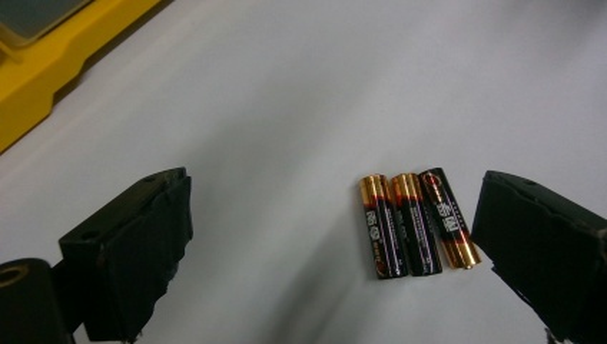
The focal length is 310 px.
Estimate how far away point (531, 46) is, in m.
0.206
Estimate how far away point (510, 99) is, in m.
0.190
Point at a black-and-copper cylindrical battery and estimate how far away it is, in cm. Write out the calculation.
Pixel: (388, 254)
Edges: (372, 175), (393, 277)
Size in pixels = sqrt((393 - 372)^2 + (277 - 175)^2) = 104 px
Real size ≈ 4.8 cm
Depth = focal length * real size / size in pixels = 310 * 4.8 / 104 = 14.3 cm
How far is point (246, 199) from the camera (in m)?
0.159
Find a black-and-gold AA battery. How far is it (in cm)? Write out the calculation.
Pixel: (460, 250)
Edges: (428, 169), (467, 268)
Size in pixels = sqrt((467 - 428)^2 + (268 - 169)^2) = 106 px
Real size ≈ 4.9 cm
Depth = focal length * real size / size in pixels = 310 * 4.9 / 106 = 14.3 cm
